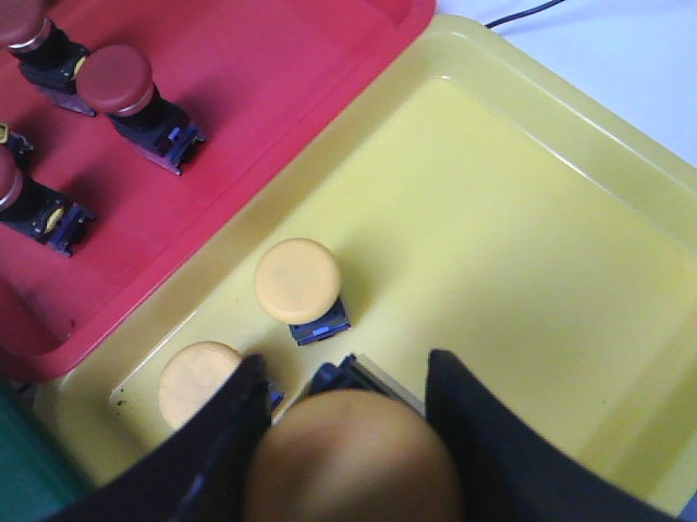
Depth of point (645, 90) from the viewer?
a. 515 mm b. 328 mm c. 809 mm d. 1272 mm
b
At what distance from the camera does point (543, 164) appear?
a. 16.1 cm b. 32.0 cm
b
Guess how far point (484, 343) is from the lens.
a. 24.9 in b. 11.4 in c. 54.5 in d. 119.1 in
b
